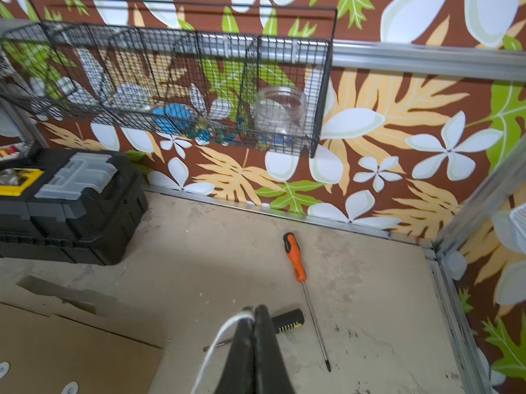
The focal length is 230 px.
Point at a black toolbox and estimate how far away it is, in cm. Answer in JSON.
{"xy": [72, 219], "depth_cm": 41.7}
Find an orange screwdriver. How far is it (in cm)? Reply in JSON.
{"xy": [291, 244], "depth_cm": 53.1}
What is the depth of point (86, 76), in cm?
54.0
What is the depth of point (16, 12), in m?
0.48
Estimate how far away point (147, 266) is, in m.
0.53
